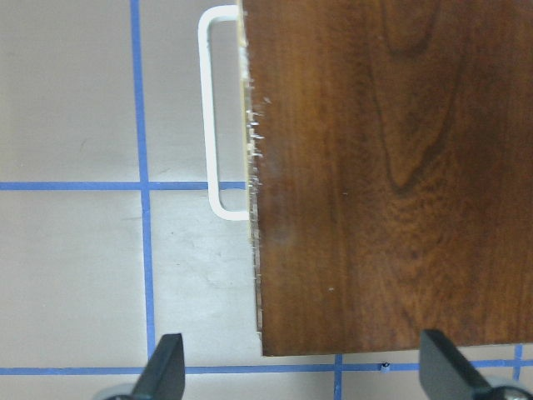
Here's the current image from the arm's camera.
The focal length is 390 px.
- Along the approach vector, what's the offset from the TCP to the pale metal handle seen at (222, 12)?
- 15.8cm forward.
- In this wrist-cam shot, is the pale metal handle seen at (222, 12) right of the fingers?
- No.
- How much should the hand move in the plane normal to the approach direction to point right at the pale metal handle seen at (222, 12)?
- 4.9cm left, then 18.6cm up.
